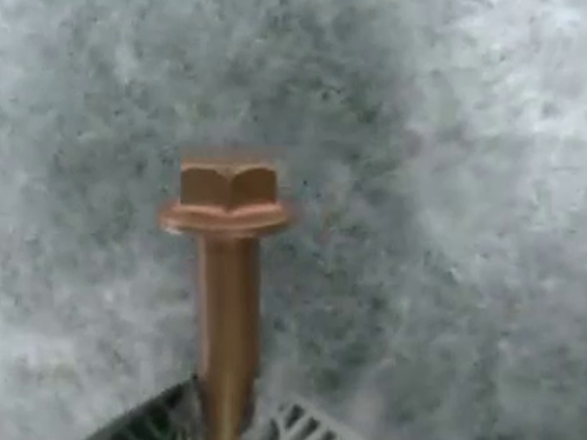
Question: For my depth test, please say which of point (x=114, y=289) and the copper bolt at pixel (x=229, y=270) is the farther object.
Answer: point (x=114, y=289)

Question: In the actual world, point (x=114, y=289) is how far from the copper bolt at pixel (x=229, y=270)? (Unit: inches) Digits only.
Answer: 2.1

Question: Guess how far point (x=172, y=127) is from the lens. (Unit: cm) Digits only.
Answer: 16.6

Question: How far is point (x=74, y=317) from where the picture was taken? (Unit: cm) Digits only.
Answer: 16.8

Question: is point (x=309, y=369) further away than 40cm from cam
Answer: no

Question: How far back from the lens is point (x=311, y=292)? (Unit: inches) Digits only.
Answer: 6.2

